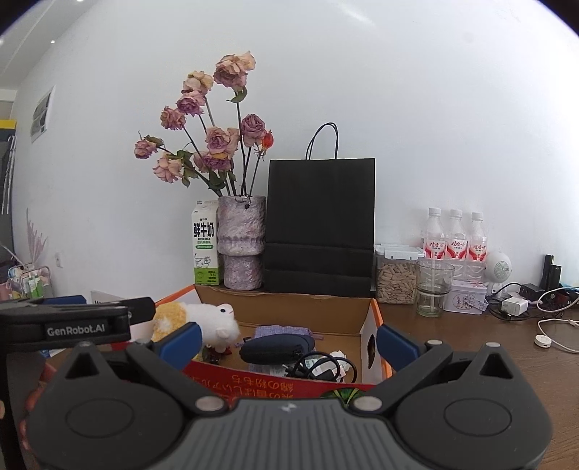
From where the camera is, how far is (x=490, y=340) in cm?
38.1

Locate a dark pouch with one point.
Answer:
(273, 350)

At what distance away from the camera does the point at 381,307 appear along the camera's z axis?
57.5 cm

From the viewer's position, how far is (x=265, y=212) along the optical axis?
68.6cm

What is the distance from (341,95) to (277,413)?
75.4cm

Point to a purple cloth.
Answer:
[280, 329]

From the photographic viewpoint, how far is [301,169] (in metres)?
0.60

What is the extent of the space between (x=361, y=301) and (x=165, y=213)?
2.361 ft

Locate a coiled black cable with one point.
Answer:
(318, 366)

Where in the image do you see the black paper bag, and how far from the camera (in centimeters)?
(320, 221), 60.1 centimeters

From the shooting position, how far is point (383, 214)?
0.65 metres

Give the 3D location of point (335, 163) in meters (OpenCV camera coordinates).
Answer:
(0.101, -0.219, 0.573)

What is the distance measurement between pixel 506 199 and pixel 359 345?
57.8cm

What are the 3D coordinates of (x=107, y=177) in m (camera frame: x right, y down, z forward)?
(-0.765, -0.350, 0.901)

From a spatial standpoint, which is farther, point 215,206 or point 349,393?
point 215,206

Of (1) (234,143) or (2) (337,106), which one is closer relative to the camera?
(1) (234,143)

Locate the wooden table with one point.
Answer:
(539, 370)

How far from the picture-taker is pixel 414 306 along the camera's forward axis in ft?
1.88

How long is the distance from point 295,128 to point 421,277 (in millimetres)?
497

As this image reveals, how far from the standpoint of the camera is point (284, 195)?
2.023 feet

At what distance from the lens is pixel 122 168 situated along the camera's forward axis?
86.9 centimetres

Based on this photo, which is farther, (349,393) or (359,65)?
(359,65)
